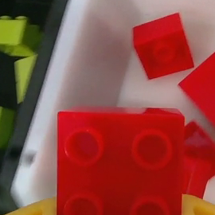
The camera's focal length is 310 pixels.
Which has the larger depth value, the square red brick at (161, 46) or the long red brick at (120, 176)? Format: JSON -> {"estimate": "square red brick"}
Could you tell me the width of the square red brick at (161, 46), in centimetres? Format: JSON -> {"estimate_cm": 3.1}
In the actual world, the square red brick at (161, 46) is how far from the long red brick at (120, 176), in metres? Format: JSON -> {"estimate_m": 0.133}
